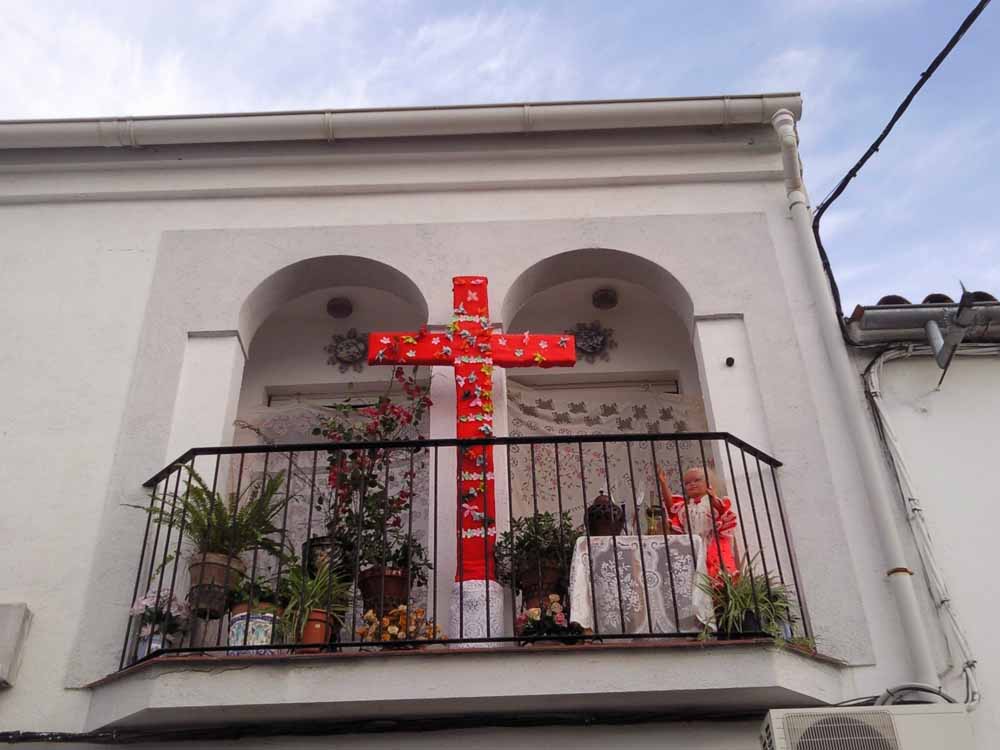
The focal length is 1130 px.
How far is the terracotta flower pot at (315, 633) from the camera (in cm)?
691.0
